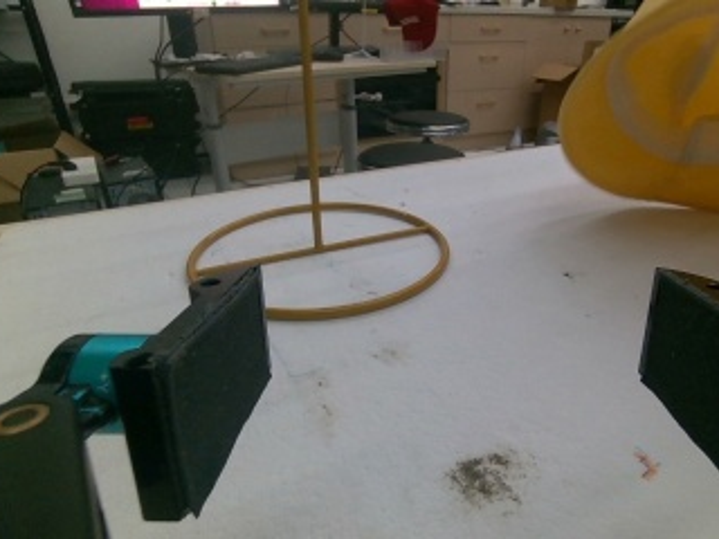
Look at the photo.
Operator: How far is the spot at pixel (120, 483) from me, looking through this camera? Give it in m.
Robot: approx. 0.166m
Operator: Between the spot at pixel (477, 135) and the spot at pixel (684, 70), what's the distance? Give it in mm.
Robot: approx. 2773mm
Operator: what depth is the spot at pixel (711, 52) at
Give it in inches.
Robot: approx. 10.2in
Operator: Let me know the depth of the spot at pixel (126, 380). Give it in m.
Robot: approx. 0.066m
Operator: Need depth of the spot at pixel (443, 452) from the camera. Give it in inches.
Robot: approx. 6.6in
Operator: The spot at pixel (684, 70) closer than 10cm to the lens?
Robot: no
